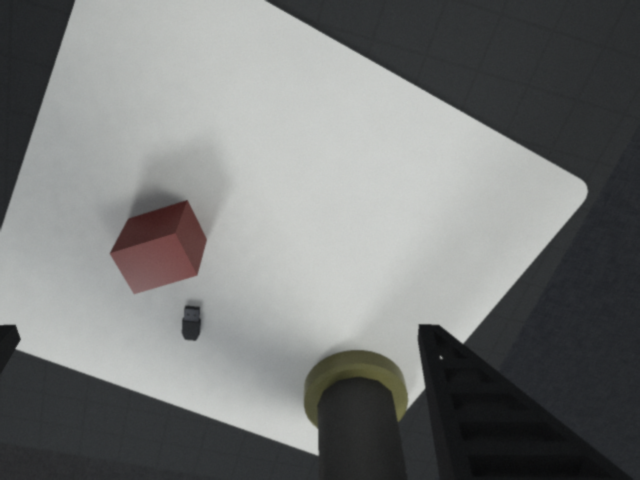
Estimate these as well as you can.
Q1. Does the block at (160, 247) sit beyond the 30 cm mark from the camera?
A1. yes

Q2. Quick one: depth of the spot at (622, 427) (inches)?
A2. I'd estimate 74.4 in.

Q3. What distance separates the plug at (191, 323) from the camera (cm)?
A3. Maybe 47.6 cm.

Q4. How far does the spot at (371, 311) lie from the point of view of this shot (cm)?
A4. Its depth is about 48.4 cm.

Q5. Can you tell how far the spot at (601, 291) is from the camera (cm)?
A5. Close to 161.8 cm.

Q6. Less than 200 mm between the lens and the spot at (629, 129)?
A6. no

